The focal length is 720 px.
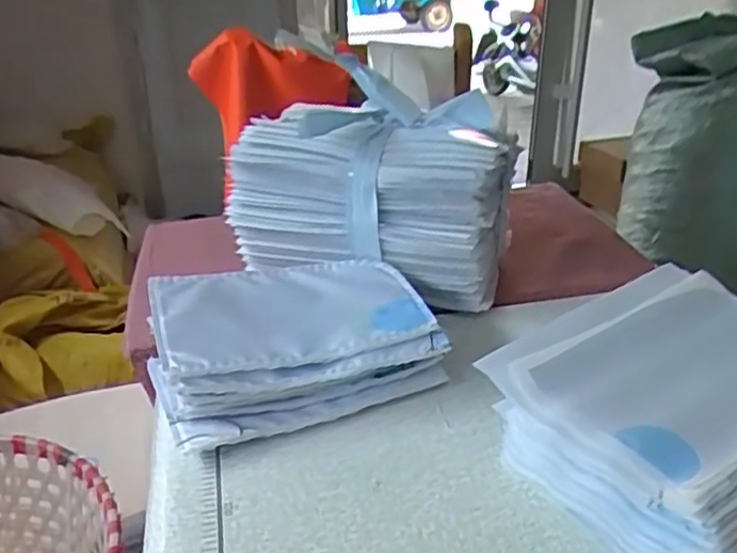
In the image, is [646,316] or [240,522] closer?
[240,522]

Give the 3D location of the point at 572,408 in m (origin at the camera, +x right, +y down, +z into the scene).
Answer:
(0.127, 0.082, 0.446)

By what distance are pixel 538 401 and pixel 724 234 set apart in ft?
5.572

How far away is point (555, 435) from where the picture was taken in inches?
17.35

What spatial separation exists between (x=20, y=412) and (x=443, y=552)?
107.0cm

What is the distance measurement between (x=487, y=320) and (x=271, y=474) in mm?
253

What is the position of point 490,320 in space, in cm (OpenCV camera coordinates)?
(10.9, 4.0, 64.4)

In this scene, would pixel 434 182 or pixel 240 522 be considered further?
pixel 434 182

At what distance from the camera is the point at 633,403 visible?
0.453m

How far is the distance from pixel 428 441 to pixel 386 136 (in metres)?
0.269

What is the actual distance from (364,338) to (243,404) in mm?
101

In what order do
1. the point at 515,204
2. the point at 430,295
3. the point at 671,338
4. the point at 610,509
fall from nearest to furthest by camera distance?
the point at 610,509, the point at 671,338, the point at 430,295, the point at 515,204

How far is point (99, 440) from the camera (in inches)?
49.01

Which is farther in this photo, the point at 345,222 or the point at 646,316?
the point at 345,222

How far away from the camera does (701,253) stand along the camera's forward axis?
1.936 meters

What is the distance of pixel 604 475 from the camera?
0.426 meters

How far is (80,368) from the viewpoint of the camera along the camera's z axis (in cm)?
154.2

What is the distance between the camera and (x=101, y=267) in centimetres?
180.0

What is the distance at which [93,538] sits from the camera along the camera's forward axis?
0.851 m

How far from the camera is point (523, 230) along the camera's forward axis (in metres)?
0.817

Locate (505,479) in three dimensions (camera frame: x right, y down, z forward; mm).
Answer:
(90, 134, 475)

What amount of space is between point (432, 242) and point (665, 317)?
19.2 centimetres

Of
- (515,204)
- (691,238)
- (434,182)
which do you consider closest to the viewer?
(434,182)
